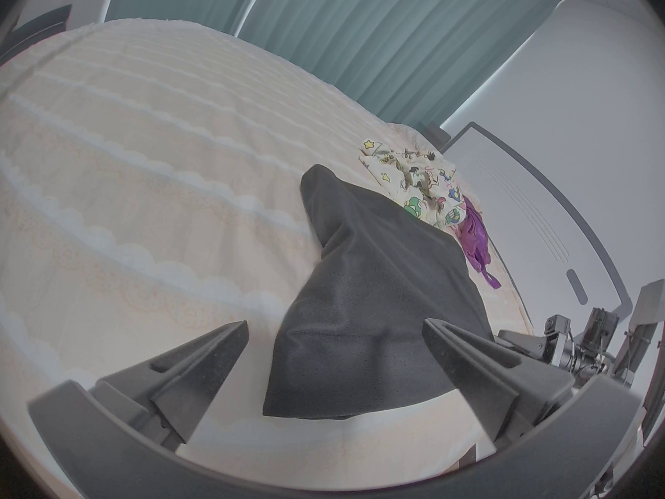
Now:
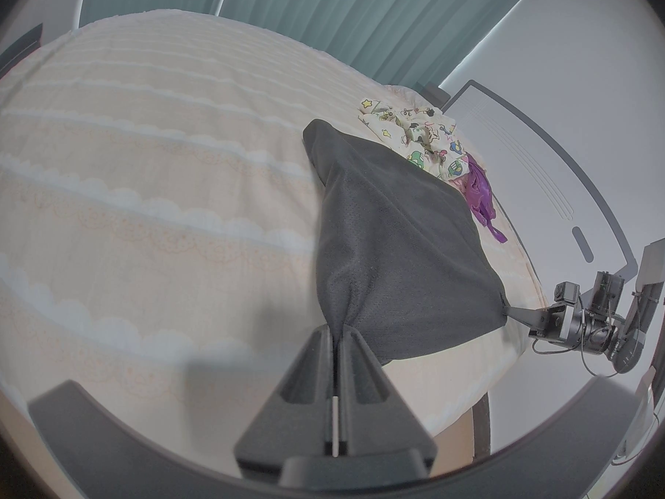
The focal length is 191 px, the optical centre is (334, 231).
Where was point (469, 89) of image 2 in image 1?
[470, 131]
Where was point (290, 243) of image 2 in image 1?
[269, 309]
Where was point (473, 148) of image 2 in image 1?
[470, 190]
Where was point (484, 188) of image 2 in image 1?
[480, 233]
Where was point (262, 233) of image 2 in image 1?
[239, 296]
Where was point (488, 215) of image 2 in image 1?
[483, 260]
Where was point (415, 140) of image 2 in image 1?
[414, 185]
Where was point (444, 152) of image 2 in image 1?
[442, 200]
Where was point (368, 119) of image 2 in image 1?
[369, 161]
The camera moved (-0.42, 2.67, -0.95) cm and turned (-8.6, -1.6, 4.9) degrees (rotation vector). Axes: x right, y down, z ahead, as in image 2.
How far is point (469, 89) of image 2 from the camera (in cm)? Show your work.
In image 1: (470, 131)
Lens distortion: too large to triangulate
Depth ≈ 95.8 cm
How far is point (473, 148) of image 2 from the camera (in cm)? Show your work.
In image 1: (470, 190)
Lens distortion: too large to triangulate
Depth ≈ 81.0 cm
